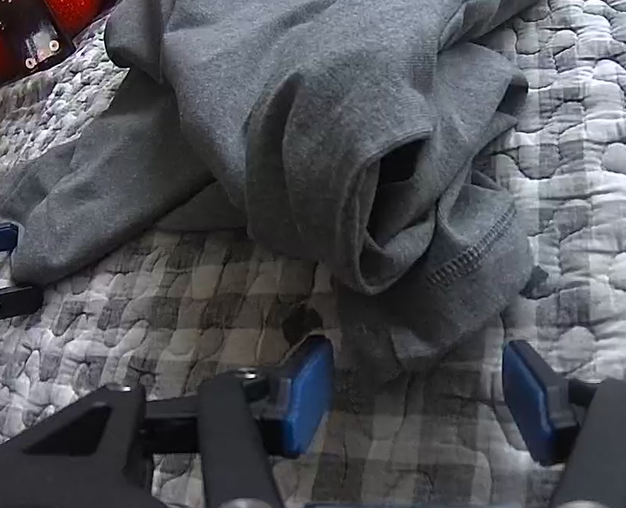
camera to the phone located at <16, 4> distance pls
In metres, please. Estimated at 0.54 metres.
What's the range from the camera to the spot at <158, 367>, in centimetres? Around 24 centimetres.
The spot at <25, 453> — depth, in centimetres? It's roughly 7 centimetres from the lens.
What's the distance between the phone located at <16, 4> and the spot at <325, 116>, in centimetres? roughly 58 centimetres
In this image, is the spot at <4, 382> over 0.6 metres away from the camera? nope
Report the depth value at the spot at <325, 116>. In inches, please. Depth: 5 inches.
